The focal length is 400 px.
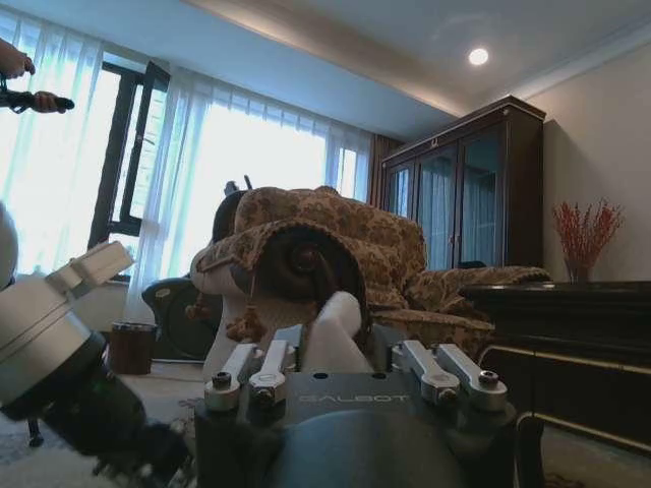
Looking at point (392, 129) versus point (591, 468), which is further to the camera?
point (392, 129)

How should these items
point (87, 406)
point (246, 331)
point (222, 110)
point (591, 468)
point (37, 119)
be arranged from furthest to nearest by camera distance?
point (222, 110)
point (37, 119)
point (591, 468)
point (246, 331)
point (87, 406)

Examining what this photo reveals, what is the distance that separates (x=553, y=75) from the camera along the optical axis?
10.267 ft

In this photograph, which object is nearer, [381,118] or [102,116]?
[102,116]

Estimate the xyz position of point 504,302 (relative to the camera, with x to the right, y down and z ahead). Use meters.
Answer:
(0.306, 0.094, 0.663)

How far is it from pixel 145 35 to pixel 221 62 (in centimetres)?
59.3

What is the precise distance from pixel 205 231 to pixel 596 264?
2.950m

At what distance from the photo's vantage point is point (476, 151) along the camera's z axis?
315.2 centimetres

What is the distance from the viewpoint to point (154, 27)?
2963mm

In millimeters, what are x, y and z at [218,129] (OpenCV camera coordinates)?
(-944, -1075, 3660)

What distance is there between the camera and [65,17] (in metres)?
2.980

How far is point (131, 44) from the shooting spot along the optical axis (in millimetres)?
3214

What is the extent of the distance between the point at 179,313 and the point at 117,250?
233.3cm

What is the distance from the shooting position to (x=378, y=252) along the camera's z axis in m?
1.798

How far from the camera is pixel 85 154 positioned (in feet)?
10.488

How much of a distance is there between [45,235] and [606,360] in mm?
3510

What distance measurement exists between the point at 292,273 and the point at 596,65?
3067 mm

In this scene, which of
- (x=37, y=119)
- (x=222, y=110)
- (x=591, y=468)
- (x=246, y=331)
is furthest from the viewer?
(x=222, y=110)

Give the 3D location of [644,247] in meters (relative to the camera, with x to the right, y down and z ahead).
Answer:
(1.958, 0.009, 2.386)

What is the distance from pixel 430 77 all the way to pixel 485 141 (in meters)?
0.902

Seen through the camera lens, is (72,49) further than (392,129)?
No

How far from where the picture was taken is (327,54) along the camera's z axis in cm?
312.4

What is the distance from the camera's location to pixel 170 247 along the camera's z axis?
3347 millimetres
